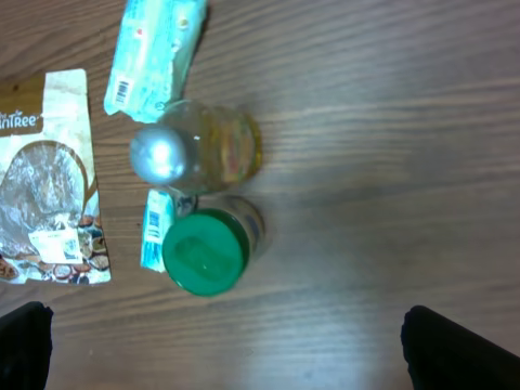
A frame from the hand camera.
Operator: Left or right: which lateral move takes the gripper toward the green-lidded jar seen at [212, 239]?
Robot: Left
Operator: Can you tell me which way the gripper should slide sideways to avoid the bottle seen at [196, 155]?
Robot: Right
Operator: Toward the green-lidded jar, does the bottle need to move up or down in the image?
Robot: Down
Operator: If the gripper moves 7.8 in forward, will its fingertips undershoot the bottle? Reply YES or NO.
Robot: NO
